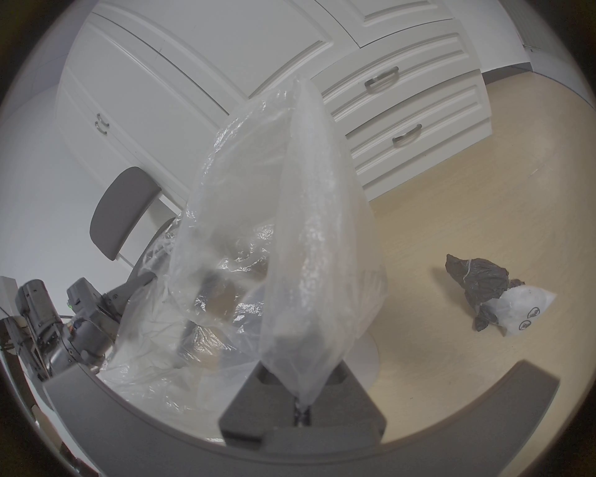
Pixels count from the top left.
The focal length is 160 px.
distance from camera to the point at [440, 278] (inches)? Maybe 10.8 inches.
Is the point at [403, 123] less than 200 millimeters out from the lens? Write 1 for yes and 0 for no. 0
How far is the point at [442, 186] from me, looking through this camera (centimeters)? The point at [442, 186] sits about 38.6 centimeters away.
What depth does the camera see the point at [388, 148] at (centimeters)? Looks like 42.7 centimeters.
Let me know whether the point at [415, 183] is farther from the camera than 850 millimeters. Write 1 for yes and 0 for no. 0
